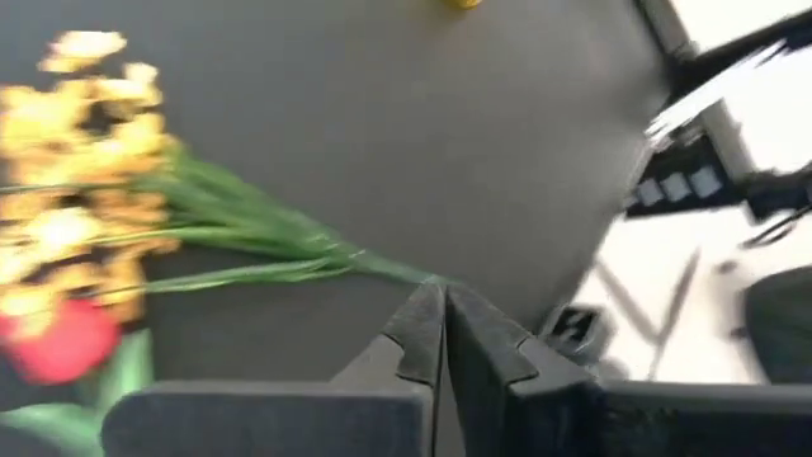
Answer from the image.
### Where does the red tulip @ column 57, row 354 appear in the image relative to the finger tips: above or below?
Below.

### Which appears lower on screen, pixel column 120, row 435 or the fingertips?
Pixel column 120, row 435.

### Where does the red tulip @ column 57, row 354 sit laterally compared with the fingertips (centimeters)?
17.0 centimeters left.

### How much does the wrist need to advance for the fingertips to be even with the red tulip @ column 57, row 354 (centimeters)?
5.8 centimeters.

